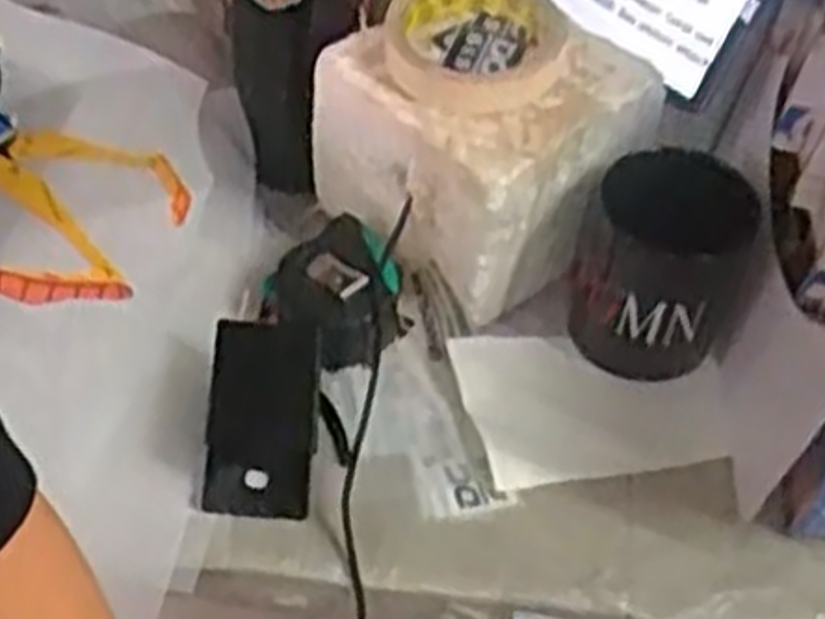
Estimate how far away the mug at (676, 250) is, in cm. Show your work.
Edge pixels: (691, 149), (620, 378)
Actual size ~ 12.8 cm
Apparent size = sqrt((691 - 620)**2 + (378 - 149)**2) = 240 px
Focal length ~ 1320 px
Distance = focal length * actual size / apparent size = 1320 * 12.8 / 240 = 70.4 cm
